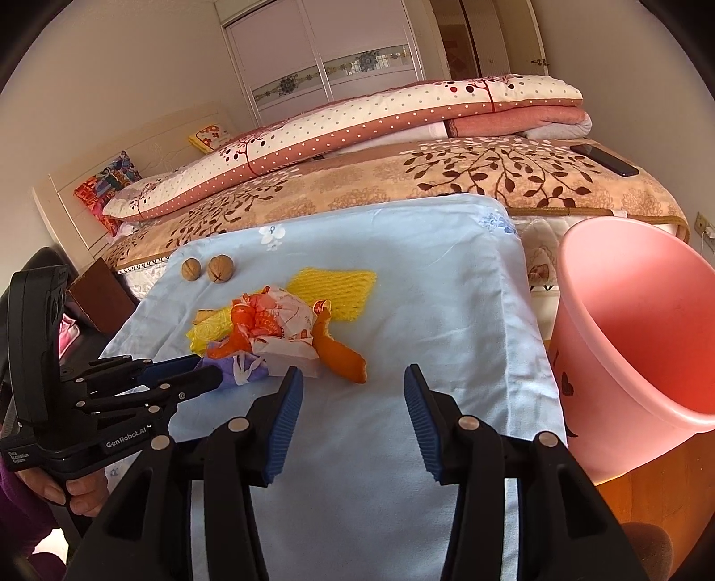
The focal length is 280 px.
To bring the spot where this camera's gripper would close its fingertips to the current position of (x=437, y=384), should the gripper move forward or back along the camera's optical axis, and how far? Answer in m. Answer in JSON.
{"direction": "forward", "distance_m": 0.027}

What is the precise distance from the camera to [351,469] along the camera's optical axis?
13.0 centimetres

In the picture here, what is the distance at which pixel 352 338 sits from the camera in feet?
0.671

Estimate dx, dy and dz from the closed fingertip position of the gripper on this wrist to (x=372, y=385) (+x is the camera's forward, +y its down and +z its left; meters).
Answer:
(0.039, 0.015, -0.010)

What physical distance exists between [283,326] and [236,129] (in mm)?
2647

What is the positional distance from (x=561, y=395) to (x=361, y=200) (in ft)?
1.201

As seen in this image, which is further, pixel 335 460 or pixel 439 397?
pixel 335 460

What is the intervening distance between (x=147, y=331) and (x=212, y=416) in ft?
0.698

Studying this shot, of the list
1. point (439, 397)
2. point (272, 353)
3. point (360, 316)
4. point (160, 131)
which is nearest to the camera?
point (439, 397)

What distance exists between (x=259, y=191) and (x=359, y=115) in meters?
0.279

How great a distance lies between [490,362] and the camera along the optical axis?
5.82 inches

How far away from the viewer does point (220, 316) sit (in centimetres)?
22.0

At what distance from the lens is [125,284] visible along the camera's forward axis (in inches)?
30.02

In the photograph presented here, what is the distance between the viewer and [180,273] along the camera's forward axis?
0.383 metres

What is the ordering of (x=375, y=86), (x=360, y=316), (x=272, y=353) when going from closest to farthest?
(x=272, y=353)
(x=360, y=316)
(x=375, y=86)

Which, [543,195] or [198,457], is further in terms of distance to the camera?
[543,195]

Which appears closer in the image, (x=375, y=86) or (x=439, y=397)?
(x=439, y=397)

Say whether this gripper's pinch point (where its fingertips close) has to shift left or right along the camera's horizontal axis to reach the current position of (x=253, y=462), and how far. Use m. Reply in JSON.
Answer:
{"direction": "left", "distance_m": 0.029}

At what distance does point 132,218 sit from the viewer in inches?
33.04

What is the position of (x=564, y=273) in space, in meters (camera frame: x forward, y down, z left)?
(0.144, -0.020, -0.139)

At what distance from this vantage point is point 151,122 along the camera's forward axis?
3.737 feet

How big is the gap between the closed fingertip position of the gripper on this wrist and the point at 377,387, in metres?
0.042

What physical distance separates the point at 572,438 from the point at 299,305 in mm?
246

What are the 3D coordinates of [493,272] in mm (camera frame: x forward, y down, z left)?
(199, -24, -110)

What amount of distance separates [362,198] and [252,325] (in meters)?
0.303

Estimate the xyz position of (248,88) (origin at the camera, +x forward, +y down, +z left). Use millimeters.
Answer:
(2045, -2225, 1107)

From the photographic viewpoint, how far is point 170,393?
0.134 metres
